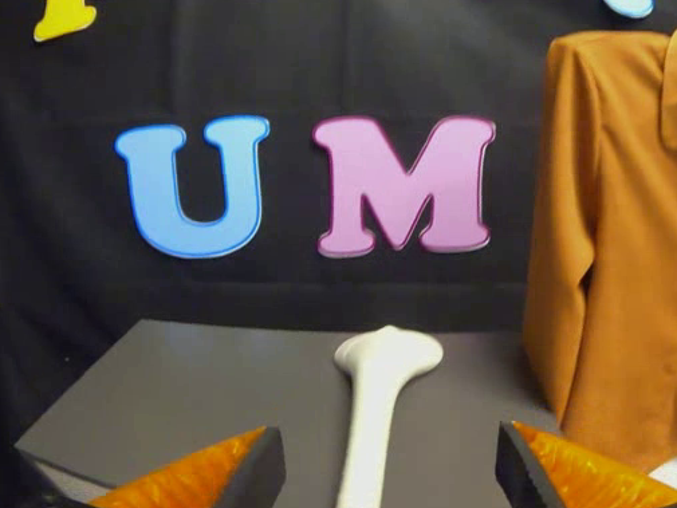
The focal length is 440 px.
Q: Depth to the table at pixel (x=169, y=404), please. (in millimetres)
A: 449
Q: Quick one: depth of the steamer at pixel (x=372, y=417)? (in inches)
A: 15.8
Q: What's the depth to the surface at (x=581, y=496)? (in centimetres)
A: 8.2
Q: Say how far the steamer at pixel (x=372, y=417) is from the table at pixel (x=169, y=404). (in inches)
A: 9.1
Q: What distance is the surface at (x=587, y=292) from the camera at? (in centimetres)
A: 35.6
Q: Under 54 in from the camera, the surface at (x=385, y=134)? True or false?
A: True.
